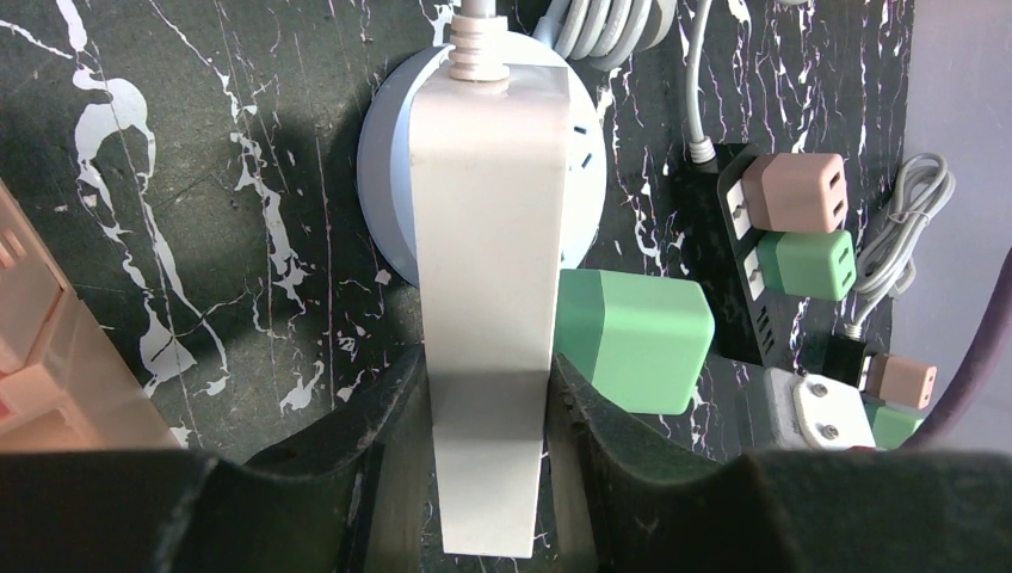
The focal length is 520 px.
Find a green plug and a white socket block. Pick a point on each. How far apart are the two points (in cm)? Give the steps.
Green plug: at (806, 259), depth ≈ 30.3 cm
White socket block: at (489, 130), depth ≈ 9.3 cm
Gap in the image plane ≈ 18.5 cm
Depth gap = 30.3 - 9.3 = 21.0 cm
Total distance = sqrt(gap in the image plane^2 + depth gap^2) = sqrt(18.5^2 + 21.0^2) = 28.0 cm
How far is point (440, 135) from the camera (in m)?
0.094
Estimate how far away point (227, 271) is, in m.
0.175
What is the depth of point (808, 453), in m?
0.034
